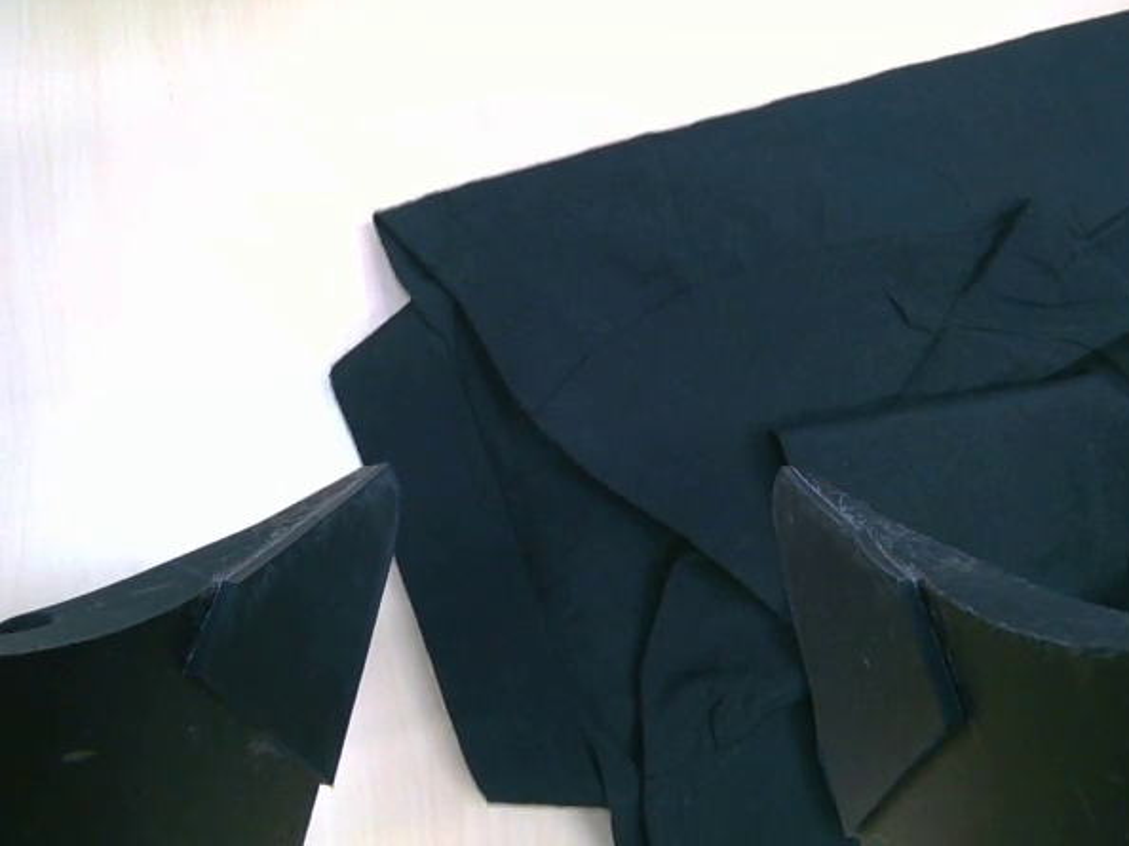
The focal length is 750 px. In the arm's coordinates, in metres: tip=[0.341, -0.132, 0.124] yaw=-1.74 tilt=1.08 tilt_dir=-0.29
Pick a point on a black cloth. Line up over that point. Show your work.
Black cloth: at (761, 333)
Spot straight below the gripper: (530, 502)
Error right in the image ≈ 0.083 m
Error up in the image ≈ 0.062 m
Image right, in the arm's axes = (cos(yaw), sin(yaw)) = (cos(-1.74), sin(-1.74)) = (-0.168, -0.986)
Image up, in the arm's axes = (-sin(yaw), cos(yaw)) = (0.986, -0.168)
Move = error right × image right + error up × image up = 0.083 × (-0.168, -0.986) + 0.062 × (0.986, -0.168) = (0.047, -0.092) m
Target = tip + move = (0.341, -0.132) + (0.047, -0.092) = (0.388, -0.224) m
Length of the move = √(0.047² + (-0.092)²) = 0.103 m
Lined up before the move (within 0.02 m)? 0.103 ≥ 0.02, so no
